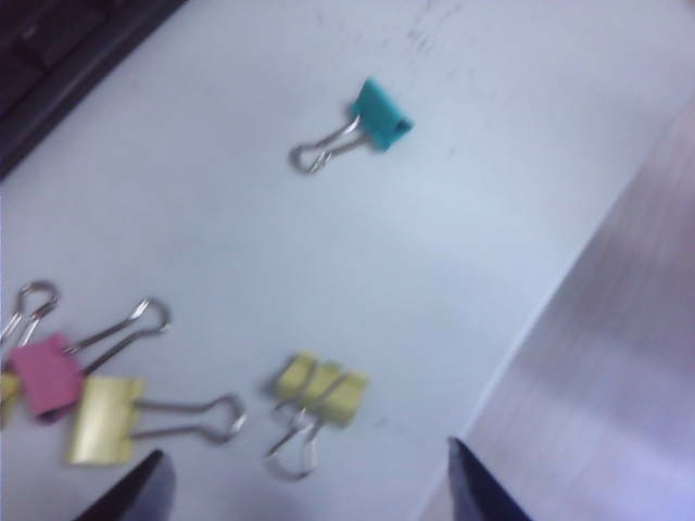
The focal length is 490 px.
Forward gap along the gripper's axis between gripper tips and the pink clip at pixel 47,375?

Something like 5.3 centimeters.

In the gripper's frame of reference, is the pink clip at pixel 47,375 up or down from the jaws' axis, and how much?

It's 2.7 centimeters down in the gripper's frame.

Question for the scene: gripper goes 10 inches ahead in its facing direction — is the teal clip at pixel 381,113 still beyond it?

no

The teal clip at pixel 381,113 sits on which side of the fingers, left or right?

My answer: right.

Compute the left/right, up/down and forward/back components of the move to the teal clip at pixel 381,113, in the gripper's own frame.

Move the gripper 1.8 centimeters right, 3.5 centimeters up and 13.8 centimeters forward.

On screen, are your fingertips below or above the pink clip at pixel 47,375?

The fingertips appear below the pink clip at pixel 47,375 in the photo.

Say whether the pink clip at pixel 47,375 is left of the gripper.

yes

